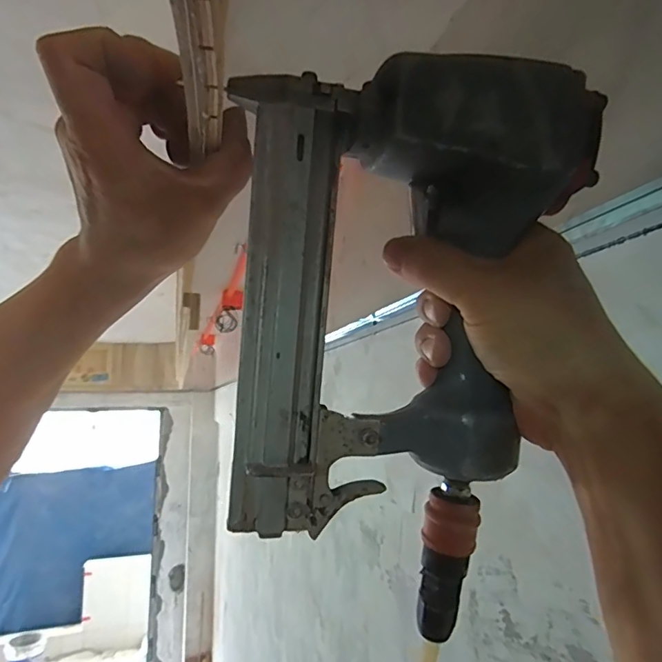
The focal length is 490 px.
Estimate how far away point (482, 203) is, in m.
0.219
